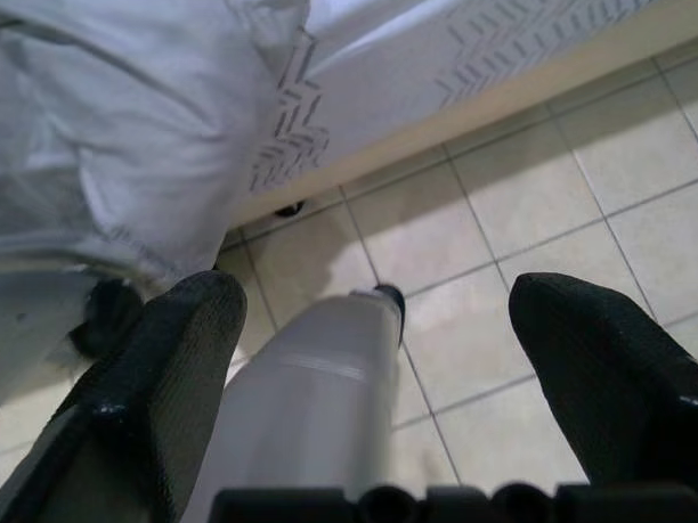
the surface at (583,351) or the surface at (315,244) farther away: the surface at (315,244)
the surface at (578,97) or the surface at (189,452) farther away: the surface at (578,97)
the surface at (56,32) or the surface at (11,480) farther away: the surface at (56,32)
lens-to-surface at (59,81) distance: 0.274 metres
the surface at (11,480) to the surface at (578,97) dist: 0.839 metres
